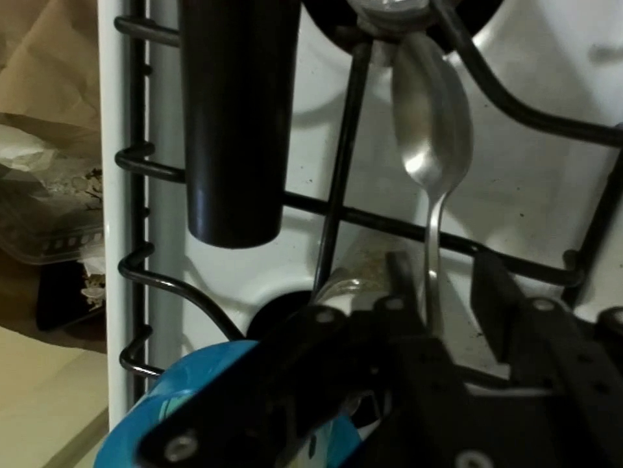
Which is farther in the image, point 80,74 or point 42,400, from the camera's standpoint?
point 42,400

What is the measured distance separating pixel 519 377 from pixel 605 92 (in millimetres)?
137

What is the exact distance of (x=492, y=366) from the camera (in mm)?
251

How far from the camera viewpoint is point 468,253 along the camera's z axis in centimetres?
20.1

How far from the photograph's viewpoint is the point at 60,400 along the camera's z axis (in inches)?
21.20

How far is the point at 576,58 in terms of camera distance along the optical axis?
0.633ft

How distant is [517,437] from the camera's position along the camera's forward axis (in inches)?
3.17

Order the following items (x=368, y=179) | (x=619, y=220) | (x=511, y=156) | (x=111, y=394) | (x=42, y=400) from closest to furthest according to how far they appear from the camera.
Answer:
(x=619, y=220)
(x=511, y=156)
(x=368, y=179)
(x=111, y=394)
(x=42, y=400)

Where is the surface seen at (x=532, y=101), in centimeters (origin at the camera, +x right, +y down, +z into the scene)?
(9.8, -5.9, 20.5)

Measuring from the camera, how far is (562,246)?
216 millimetres

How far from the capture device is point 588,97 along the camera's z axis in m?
0.195

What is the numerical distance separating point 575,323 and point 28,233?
22.42 inches

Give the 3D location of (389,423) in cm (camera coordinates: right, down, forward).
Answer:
(1.5, 3.5, 8.7)

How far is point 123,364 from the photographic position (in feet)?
0.907

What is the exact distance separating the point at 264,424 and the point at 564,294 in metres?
0.175

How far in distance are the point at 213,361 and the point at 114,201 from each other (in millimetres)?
109

